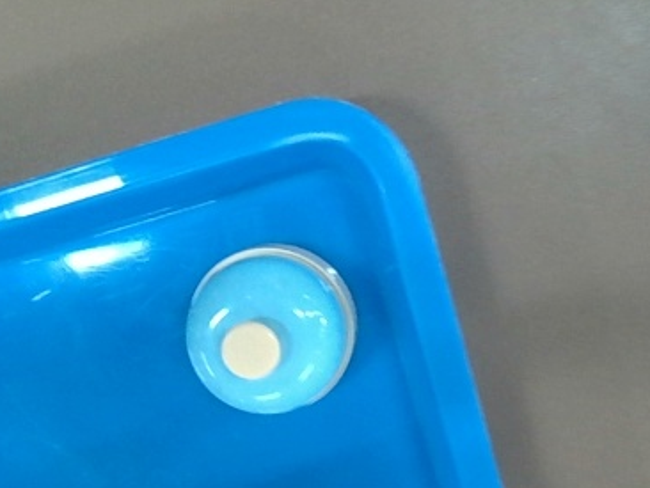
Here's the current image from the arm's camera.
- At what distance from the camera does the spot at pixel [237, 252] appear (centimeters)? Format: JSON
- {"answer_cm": 26.0}
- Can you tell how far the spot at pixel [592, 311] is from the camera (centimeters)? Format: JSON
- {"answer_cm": 25.7}
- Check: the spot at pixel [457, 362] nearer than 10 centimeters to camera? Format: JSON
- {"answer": false}
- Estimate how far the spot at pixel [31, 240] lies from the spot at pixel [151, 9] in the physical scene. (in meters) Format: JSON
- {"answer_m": 0.099}
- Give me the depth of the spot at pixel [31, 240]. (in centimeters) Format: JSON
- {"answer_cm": 27.0}
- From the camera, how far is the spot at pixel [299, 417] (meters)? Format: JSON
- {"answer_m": 0.276}
